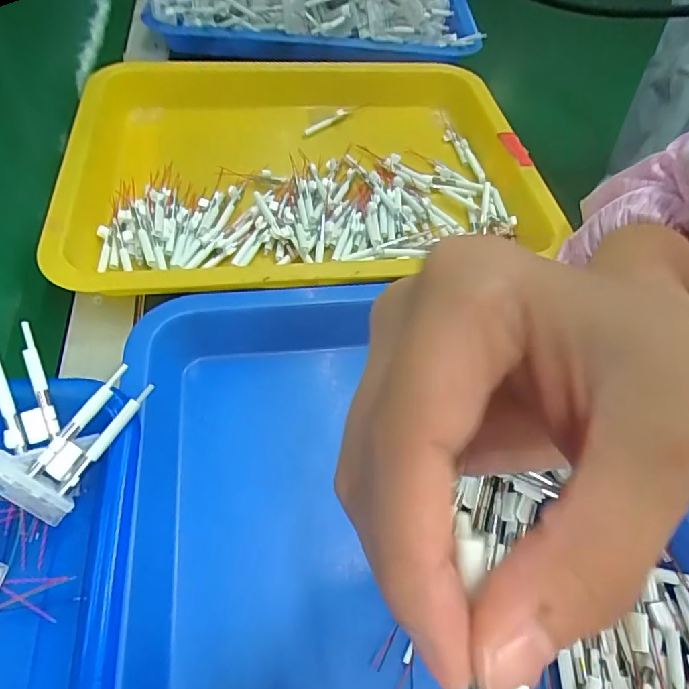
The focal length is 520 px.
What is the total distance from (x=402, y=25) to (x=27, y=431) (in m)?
0.477

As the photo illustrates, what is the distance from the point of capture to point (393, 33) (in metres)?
0.497

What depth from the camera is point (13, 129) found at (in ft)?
3.434

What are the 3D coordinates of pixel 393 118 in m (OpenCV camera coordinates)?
(0.046, -0.210, 0.485)

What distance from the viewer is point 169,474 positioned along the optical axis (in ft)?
0.860

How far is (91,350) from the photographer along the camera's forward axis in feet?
0.991

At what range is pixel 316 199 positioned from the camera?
15.08 inches

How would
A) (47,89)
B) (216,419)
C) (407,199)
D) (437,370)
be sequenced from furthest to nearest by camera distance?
1. (47,89)
2. (407,199)
3. (216,419)
4. (437,370)

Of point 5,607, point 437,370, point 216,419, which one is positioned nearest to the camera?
point 437,370

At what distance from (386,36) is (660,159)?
32.3 centimetres

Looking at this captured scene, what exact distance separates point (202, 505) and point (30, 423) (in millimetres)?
88

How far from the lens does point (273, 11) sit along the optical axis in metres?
0.500

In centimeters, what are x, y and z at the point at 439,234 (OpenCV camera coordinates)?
(6.5, -7.5, 35.7)

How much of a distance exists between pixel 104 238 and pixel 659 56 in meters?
1.217

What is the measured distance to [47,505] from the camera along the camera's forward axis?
0.207 meters

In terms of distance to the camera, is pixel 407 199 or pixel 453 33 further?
pixel 453 33

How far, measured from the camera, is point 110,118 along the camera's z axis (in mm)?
412

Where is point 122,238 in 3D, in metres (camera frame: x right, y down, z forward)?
(-0.144, -0.068, 0.338)

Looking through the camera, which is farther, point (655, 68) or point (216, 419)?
point (655, 68)

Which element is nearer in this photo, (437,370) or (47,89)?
(437,370)

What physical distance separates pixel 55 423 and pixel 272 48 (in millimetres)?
428

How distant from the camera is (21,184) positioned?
107.8 centimetres

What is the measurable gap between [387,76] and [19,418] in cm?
41.0
